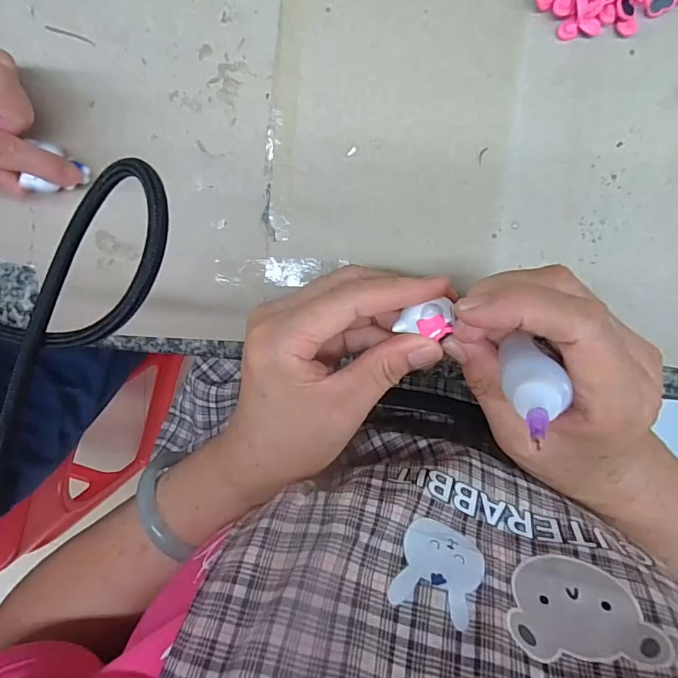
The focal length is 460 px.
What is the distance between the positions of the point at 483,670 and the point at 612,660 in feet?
0.147

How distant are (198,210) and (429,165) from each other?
136 millimetres

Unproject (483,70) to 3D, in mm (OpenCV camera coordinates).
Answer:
(77, -145, 245)

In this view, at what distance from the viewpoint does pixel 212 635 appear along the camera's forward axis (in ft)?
0.557

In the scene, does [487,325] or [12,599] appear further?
[12,599]

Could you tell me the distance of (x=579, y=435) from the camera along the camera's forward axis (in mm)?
193

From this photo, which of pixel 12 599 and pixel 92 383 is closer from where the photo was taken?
pixel 12 599

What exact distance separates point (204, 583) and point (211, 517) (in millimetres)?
46

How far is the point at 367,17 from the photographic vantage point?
0.789 feet

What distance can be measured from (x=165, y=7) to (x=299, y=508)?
27.3 cm

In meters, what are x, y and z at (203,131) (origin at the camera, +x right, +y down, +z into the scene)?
(-0.080, -0.121, 0.254)

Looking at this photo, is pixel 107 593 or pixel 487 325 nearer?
pixel 487 325

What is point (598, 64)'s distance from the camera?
0.247 m

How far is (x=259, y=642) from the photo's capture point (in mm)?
163

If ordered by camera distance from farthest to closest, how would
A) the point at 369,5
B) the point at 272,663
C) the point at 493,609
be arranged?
the point at 369,5
the point at 493,609
the point at 272,663

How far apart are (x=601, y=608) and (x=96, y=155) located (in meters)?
0.325

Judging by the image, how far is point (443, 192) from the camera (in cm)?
25.8

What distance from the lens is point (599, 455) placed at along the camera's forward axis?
0.653 ft

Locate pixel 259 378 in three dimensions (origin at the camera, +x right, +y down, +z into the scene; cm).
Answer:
(-3.6, 1.7, 20.0)

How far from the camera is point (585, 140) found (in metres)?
0.256

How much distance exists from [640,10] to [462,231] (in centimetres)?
13.9

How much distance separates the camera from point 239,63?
0.808 ft

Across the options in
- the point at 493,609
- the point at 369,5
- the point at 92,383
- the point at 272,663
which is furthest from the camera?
the point at 92,383
